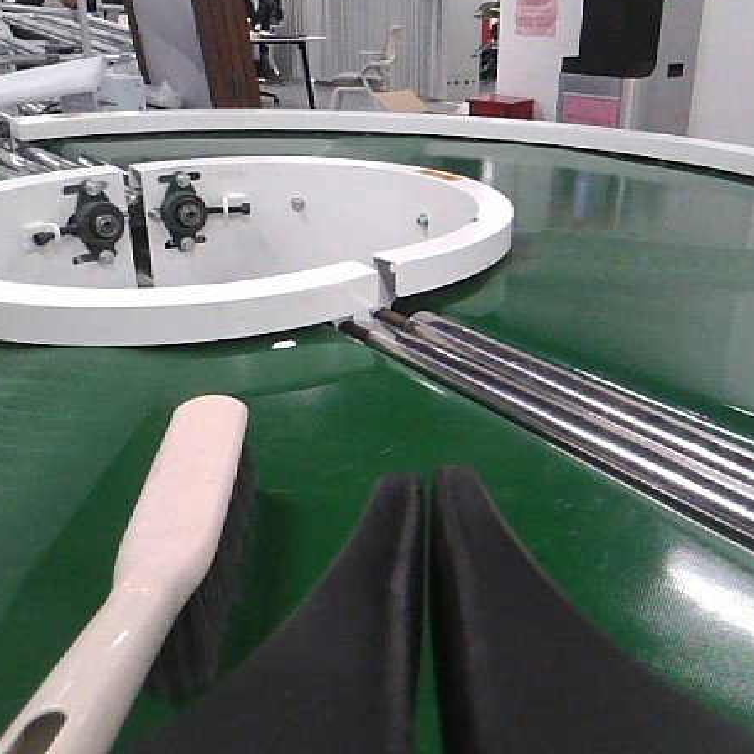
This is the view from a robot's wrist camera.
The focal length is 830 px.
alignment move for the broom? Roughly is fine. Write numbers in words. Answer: three inches to the left / five inches down
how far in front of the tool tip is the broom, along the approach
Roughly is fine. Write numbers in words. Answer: six inches
